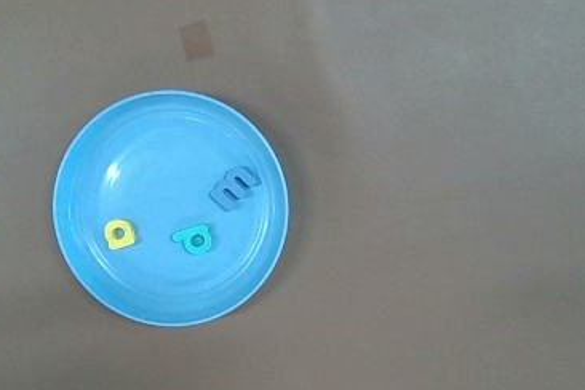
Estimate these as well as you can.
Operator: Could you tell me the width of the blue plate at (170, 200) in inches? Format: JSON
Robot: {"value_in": 7.8}
